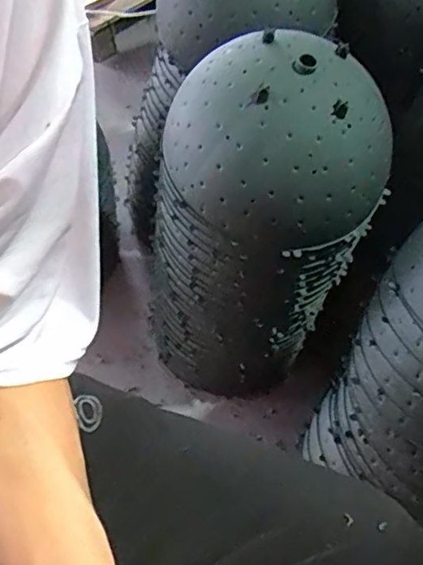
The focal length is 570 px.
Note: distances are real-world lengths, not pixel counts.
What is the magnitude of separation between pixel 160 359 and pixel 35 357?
812 millimetres

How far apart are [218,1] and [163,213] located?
355 mm

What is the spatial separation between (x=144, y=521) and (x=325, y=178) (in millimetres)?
414

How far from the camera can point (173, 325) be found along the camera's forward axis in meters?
1.01

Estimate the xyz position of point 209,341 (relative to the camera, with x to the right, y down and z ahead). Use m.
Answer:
(-0.004, 0.100, 0.971)

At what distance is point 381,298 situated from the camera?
2.208ft

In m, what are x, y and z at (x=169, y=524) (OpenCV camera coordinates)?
(-0.033, 0.188, 0.446)

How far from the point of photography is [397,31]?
95.7 centimetres

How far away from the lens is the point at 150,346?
1.21 metres

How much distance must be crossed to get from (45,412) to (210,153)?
1.283 feet

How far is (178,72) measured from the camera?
3.369 feet

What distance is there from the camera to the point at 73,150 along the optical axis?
0.32 m

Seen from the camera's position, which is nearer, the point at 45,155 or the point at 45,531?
the point at 45,155

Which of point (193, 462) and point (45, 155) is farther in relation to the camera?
point (193, 462)

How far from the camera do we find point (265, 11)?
865 mm

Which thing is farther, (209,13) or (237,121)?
(209,13)

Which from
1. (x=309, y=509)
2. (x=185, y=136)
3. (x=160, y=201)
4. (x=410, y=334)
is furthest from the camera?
(x=160, y=201)

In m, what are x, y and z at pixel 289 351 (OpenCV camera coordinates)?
(0.148, 0.130, 1.067)

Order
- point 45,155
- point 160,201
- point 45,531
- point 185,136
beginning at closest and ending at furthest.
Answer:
point 45,155
point 45,531
point 185,136
point 160,201

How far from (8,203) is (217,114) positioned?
416mm

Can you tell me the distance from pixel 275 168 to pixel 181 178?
0.433ft

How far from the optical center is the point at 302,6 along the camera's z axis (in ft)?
2.97

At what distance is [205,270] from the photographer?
2.631ft
